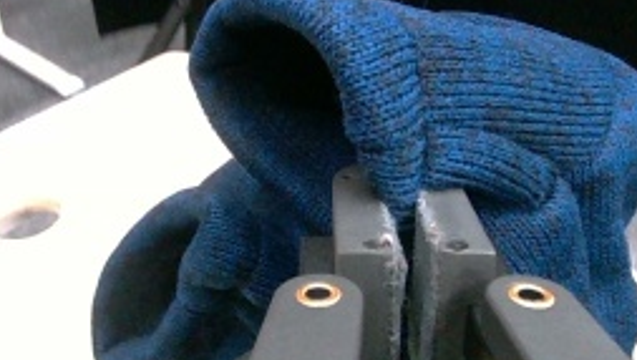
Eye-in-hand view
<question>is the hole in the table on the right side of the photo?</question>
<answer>no, it's on the left side</answer>
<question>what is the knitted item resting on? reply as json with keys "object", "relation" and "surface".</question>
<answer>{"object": "knitted item", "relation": "on", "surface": "table"}</answer>
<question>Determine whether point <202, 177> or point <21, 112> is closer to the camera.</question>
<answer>point <202, 177></answer>
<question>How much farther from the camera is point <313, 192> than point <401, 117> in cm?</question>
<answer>around 3.2 cm</answer>
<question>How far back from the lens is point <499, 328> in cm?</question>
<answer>around 6.8 cm</answer>
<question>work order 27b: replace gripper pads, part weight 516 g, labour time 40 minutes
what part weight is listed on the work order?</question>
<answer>the part weight is listed as 516 g.</answer>
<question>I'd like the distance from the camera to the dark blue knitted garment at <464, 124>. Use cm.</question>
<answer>around 10.1 cm</answer>
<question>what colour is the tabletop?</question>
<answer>white</answer>
